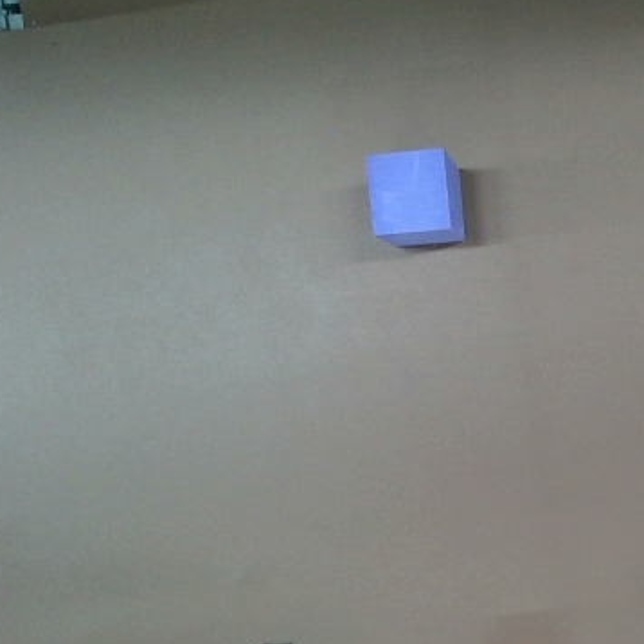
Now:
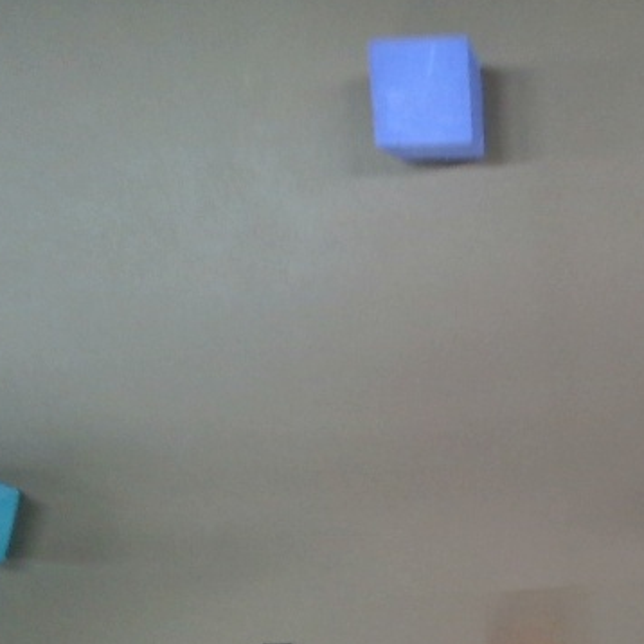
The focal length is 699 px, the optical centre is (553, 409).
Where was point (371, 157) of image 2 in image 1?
[372, 245]
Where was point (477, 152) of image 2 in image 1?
[458, 236]
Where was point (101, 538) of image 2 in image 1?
[145, 582]
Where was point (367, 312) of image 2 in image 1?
[372, 372]
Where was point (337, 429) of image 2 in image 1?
[348, 474]
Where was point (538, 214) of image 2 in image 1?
[512, 284]
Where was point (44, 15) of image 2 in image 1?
[114, 152]
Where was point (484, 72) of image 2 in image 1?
[462, 173]
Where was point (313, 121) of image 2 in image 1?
[325, 219]
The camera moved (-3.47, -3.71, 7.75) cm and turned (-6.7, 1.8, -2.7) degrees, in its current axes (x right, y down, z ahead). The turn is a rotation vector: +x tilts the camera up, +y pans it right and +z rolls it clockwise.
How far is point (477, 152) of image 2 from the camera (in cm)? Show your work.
Same point in image 1: (458, 236)
Lens distortion: small
With the camera's turn undone = (458, 236) rotated by (6.7, -1.8, 2.7) degrees = (442, 140)
Disparity in x = 442 − 477 = -35 px
Pixels from centre = 442 − 553 = -111 px
Depth = (focal length × move right − pixels from centre × move ahead) / disparity = (699 × (-3.47) − (-111) × 7.75) / (-35) = (-2425.53 − (-860.25)) / (-35) = -1565.28 / (-35) = 44.7 cm
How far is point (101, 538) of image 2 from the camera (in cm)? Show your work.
Same point in image 1: (145, 582)
Lens distortion: small
With the camera's turn undone = (145, 582) rotated by (6.7, -1.8, 2.7) degrees = (118, 480)
Disparity in y = 480 − 538 = -58 px
Pixels from centre = 480 − 409 = 71 px
Depth = (focal length × move down − pixels from centre × move ahead) / disparity = (699 × (-3.71) − 71 × 7.75) / (-58) = (-2593.29 − 550.25) / (-58) = -3143.54 / (-58) = 54.2 cm
